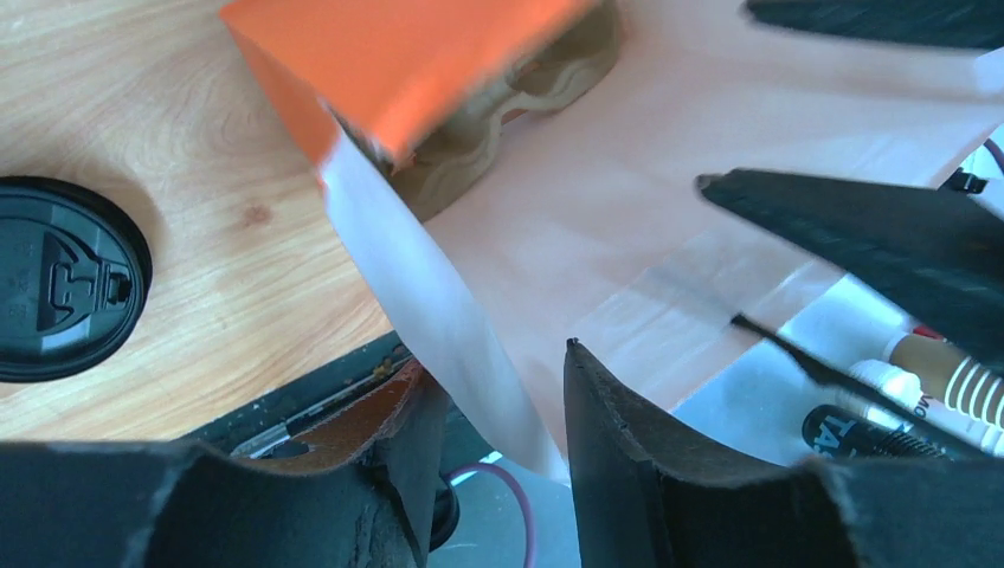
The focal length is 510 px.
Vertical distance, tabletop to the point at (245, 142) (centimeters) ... 0.0
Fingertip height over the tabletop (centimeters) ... 23.1
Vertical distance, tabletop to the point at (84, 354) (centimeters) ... 5.0
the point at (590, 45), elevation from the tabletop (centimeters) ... 6.4
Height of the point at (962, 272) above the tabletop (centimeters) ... 30.5
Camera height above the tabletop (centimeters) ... 35.1
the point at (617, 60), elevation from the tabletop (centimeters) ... 7.1
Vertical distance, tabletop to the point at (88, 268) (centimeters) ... 4.5
